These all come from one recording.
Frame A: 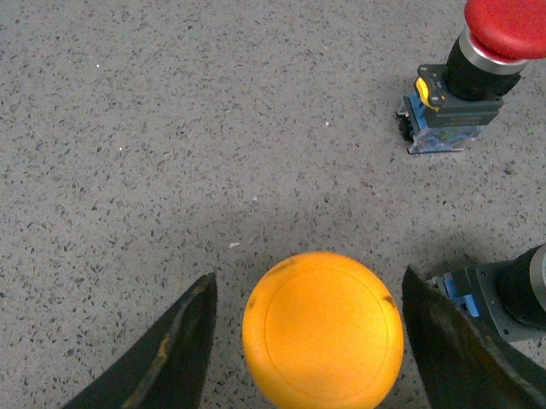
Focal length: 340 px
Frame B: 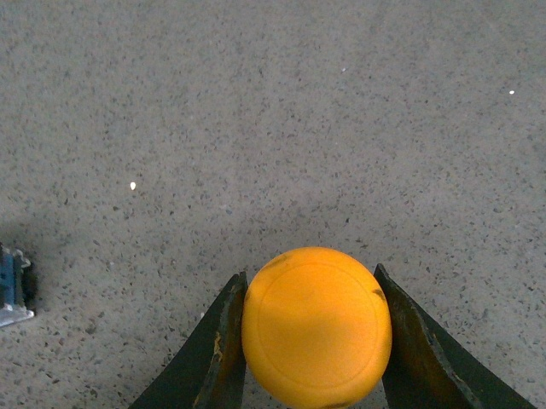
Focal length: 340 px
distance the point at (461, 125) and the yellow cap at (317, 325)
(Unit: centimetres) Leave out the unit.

23.1

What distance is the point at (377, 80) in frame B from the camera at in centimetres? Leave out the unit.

26.3

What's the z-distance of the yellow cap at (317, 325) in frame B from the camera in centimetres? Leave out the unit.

7.8

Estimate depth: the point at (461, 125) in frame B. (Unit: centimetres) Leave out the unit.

24.9

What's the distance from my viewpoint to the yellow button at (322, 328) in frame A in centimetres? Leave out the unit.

7.6

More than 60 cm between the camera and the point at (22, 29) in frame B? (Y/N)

N

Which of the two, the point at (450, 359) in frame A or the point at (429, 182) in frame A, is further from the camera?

point at (429, 182) in frame A

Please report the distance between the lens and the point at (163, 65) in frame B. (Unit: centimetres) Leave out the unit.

24.9

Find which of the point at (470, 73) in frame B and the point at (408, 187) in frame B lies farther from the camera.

point at (470, 73) in frame B

